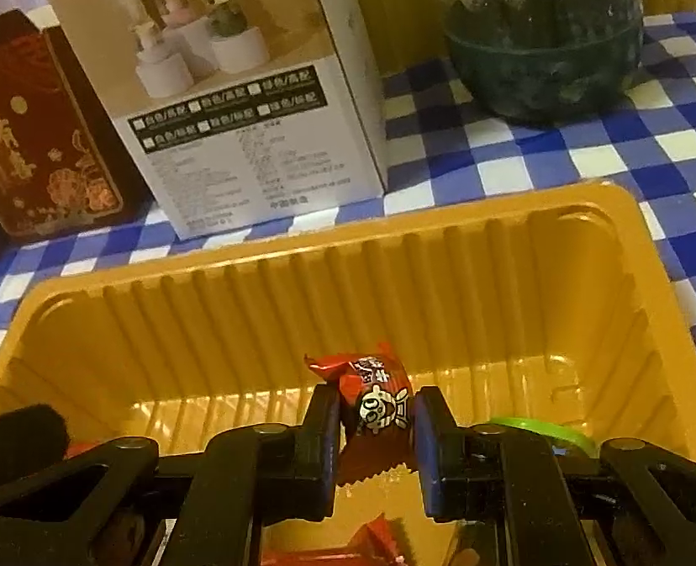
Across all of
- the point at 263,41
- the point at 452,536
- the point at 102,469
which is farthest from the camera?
the point at 263,41

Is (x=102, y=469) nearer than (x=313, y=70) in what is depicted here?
Yes

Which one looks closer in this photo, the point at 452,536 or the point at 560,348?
the point at 452,536

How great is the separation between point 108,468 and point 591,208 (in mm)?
188

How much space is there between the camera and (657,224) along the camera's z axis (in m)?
0.29

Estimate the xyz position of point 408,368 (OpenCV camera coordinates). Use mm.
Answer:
(25, 37, 265)

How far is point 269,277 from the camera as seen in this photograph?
252 mm

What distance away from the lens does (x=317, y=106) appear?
0.32 m

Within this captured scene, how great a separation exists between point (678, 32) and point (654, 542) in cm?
46.5

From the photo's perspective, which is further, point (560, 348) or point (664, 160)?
point (664, 160)

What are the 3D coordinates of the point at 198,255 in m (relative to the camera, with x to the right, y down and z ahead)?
(-0.063, -0.011, 0.261)

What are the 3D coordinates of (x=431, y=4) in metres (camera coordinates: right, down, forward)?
(0.059, -0.202, 0.422)

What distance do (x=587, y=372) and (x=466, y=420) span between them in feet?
0.17

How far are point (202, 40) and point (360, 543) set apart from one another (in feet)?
0.79

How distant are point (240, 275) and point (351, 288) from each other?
45 mm

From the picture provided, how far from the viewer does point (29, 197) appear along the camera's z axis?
397mm

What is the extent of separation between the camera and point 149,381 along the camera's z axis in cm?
29.3

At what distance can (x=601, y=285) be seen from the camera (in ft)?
0.70

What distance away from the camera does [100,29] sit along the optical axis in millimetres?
287

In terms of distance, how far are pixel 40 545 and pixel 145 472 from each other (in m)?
0.03

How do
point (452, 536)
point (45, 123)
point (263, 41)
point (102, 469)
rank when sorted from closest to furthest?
point (102, 469)
point (452, 536)
point (263, 41)
point (45, 123)

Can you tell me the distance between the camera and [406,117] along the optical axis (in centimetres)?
41.2

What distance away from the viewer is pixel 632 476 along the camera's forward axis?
0.08 metres
